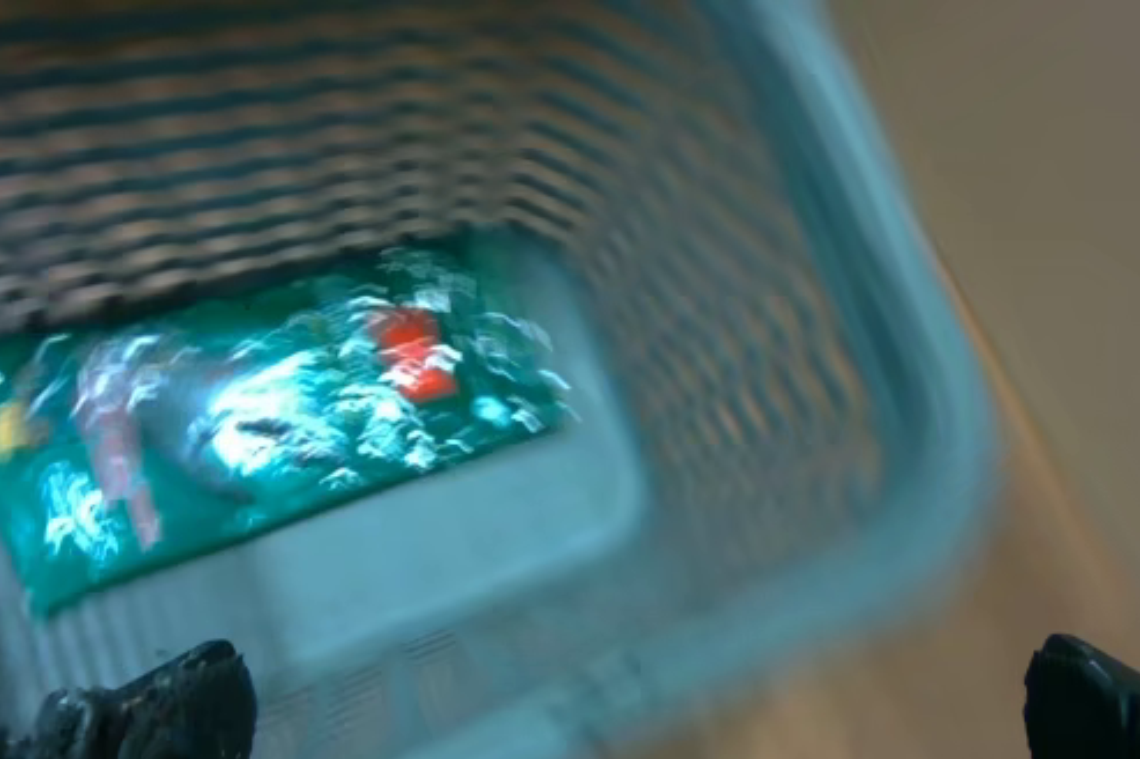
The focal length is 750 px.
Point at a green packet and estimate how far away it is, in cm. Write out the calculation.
Pixel: (174, 429)
Opposite edges: (221, 299), (300, 517)
Size in the image = sqrt((300 - 221)**2 + (517 - 299)**2) = 232 px
Real size ~ 13.3 cm
Depth = focal length * real size / size in the image = 750 * 13.3 / 232 = 43.0 cm
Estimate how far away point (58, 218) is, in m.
0.335
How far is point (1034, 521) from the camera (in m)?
0.624
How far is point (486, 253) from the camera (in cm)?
48.1
